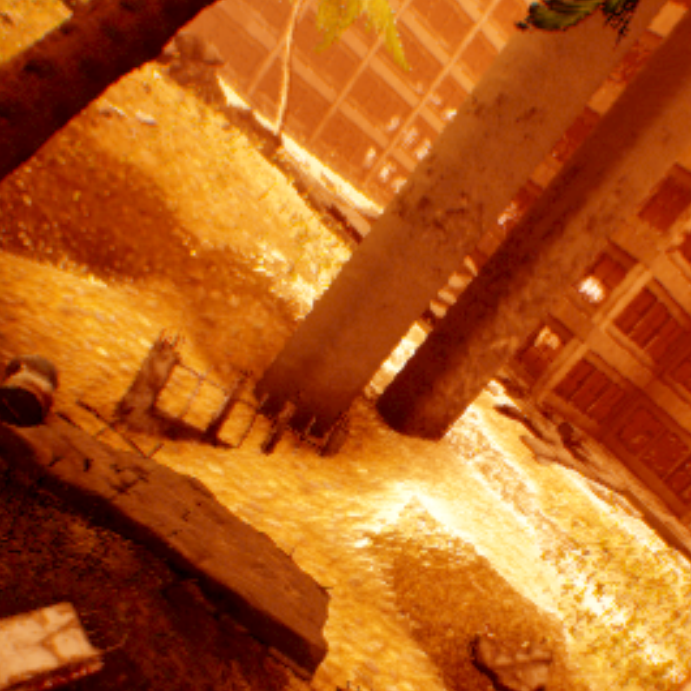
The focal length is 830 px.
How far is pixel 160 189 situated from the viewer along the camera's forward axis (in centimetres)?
1896

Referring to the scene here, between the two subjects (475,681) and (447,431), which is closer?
(475,681)

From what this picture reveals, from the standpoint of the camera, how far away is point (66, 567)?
654 cm

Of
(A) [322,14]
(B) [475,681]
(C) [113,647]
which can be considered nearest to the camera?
(C) [113,647]

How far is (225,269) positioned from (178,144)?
11.1 feet

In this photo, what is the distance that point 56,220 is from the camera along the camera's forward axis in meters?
16.9

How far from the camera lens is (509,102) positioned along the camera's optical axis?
1459 cm

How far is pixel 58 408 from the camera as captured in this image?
36.7 ft

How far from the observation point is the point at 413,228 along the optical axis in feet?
49.4

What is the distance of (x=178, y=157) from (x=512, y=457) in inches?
404

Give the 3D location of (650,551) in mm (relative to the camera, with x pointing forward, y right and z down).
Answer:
(19201, 7460, 5007)

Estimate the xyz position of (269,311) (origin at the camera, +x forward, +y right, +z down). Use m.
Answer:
(18.70, -1.54, -0.55)

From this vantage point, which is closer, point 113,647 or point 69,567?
point 113,647

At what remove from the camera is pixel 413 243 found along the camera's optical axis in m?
15.1

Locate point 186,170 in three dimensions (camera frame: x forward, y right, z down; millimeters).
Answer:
(20003, -3383, -3571)

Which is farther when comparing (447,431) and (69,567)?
(447,431)

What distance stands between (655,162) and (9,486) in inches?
543

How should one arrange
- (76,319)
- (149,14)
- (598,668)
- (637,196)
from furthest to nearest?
(637,196), (76,319), (598,668), (149,14)

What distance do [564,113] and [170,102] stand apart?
10.3 meters

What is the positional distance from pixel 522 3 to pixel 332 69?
13157 millimetres

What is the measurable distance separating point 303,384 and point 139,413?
166 inches

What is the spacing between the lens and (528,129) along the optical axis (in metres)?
14.8

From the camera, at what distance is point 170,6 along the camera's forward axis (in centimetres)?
527
